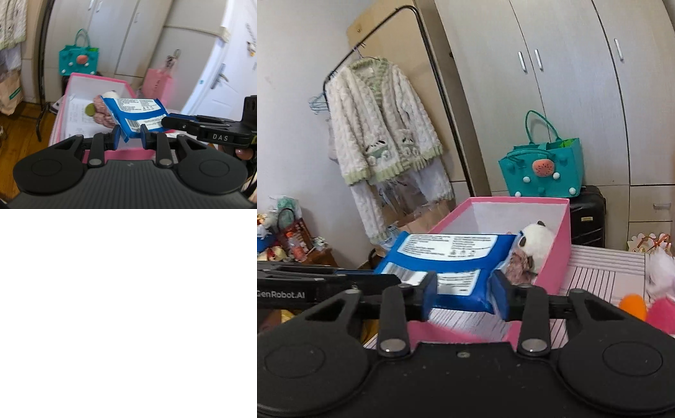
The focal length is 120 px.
Which is closer to the camera if you compare the green ball located at 89,109 and the surface at 94,46? Tell me briefly.
It looks like the green ball located at 89,109 is nearer.
Tell me how far into the scene the blue wipes pack located at 136,111 sits, measured from the camera. Use centimetres. Tell me briefly.
I'd say 19.1 centimetres.
Say the depth of the open pink box located at 96,77. Use centimetres. Tell me briefly.
I'd estimate 40.1 centimetres.
If you measured straight from the green ball located at 89,109 to the open pink box located at 96,77 with a ruler, what would you get (centimetres)? Tell me briefly.
Estimated: 11.5 centimetres.
Tell me: the surface at 129,30 or the pink ruffled cloth located at 100,115, which is nearer the camera? Tell me briefly.
That would be the pink ruffled cloth located at 100,115.
I'd like the distance from the camera to the surface at 130,97. Use centimetres. Tell me briefly.
Around 39.9 centimetres.
What's the distance to the surface at 60,123 from the camera position (centimetres)? Tell me briefly.
Depth: 19.0 centimetres.
Which of these two is further from the camera: the surface at 134,22, the surface at 183,138? Tell me briefly.
The surface at 134,22 lies farther out.
